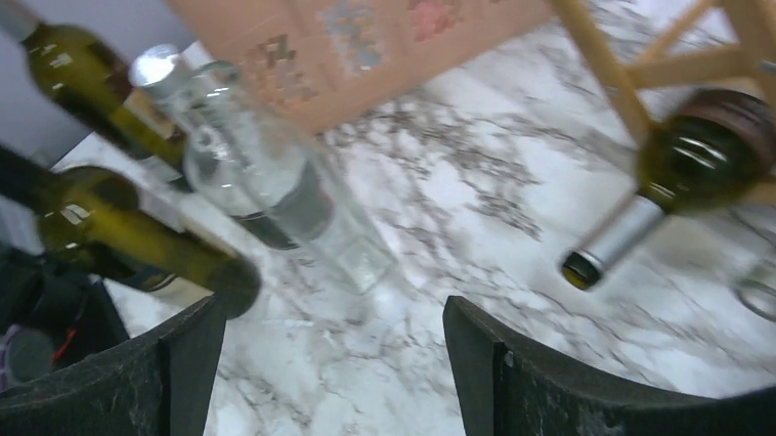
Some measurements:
1. A hand reaching in from which edge of the photo is less likely to knock the bottle at pixel [100, 229], left or right?
Right
2. Looking from the bottom of the picture upward, is the silver cap at pixel [160, 72] seen earlier than the bottle at pixel [100, 229]?
No
